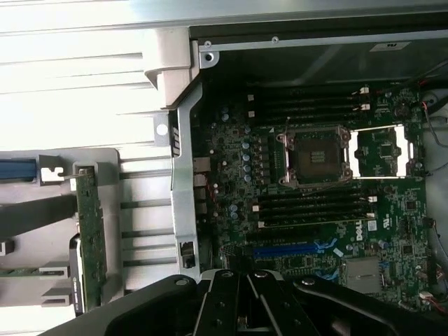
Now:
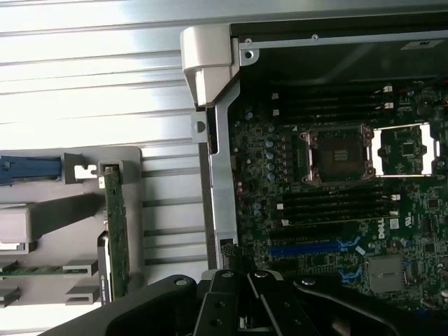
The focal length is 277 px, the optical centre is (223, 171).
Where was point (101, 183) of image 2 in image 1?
[73, 185]
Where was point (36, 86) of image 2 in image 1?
[13, 88]
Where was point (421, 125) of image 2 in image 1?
[396, 127]
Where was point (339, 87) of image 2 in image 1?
[316, 89]
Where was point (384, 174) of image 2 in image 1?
[361, 176]
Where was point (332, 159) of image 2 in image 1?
[309, 160]
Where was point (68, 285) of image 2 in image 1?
[44, 287]
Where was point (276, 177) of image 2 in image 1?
[252, 179]
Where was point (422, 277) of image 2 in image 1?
[400, 279]
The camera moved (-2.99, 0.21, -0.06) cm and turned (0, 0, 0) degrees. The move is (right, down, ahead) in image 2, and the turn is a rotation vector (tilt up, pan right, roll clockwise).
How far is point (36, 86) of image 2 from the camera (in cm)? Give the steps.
Match in image 1: (13, 88)
Lens distortion: small
Corrected for the turn = (13, 88) rotated by (0, 0, 0) degrees = (13, 88)
Shift in x = 13 − 36 = -23 px
Pixels from centre = 13 − 223 = -210 px
Depth = (focal length × move right − pixels from centre × move ahead) ÷ shift = (277 × (-2.99) − (-210) × (-0.06)) ÷ (-23) = (-828.23 − 12.6) ÷ (-23) = -840.83 ÷ (-23) = 36.6 cm
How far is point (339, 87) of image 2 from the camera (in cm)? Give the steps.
Match in image 1: (316, 89)
Lens distortion: small
Corrected for the turn = (316, 89) rotated by (0, 0, 0) degrees = (316, 89)
Shift in x = 316 − 339 = -23 px
Pixels from centre = 316 − 223 = 93 px
Depth = (focal length × move right − pixels from centre × move ahead) ÷ shift = (277 × (-2.99) − 93 × (-0.06)) ÷ (-23) = (-828.23 − (-5.58)) ÷ (-23) = -822.65 ÷ (-23) = 35.8 cm
